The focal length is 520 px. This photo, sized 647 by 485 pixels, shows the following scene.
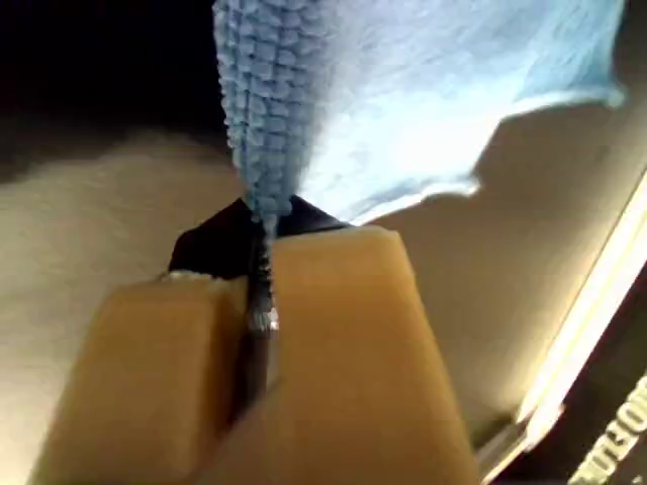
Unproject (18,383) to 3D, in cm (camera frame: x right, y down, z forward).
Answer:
(-11.0, 4.3, 18.0)

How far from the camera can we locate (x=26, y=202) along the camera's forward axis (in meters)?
0.149

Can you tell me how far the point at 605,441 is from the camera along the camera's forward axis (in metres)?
0.511

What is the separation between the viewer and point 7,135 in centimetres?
13.8

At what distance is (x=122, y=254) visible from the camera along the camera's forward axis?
17.5cm

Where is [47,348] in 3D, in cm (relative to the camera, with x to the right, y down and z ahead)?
(-9.9, 3.0, 17.8)

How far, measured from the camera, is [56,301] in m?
0.170

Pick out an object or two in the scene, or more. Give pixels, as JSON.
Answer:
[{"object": "cloth", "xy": [404, 91]}]

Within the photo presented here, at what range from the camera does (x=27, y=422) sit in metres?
0.191

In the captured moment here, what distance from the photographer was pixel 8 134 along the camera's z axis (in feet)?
0.452

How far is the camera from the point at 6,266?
156 mm
